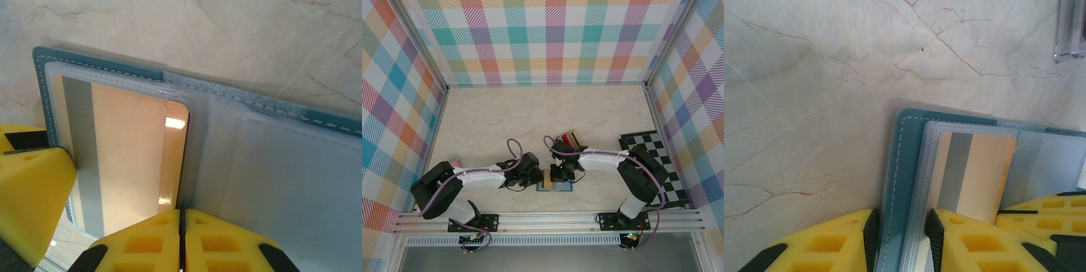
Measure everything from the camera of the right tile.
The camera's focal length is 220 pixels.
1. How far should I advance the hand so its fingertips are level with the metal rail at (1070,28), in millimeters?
70 millimeters in the pointing direction.
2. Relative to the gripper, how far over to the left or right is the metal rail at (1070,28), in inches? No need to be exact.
It comes to 4 inches right.
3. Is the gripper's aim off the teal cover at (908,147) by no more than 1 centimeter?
no
